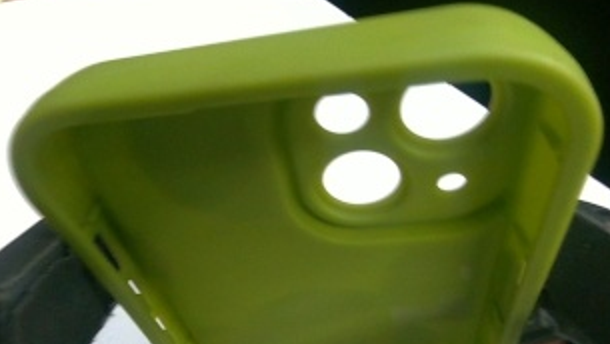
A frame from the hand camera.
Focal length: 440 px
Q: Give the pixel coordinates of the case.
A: [315, 273]
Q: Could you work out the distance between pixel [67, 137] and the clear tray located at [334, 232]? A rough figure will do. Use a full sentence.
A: This image doesn't seem to have a clear tray in it.
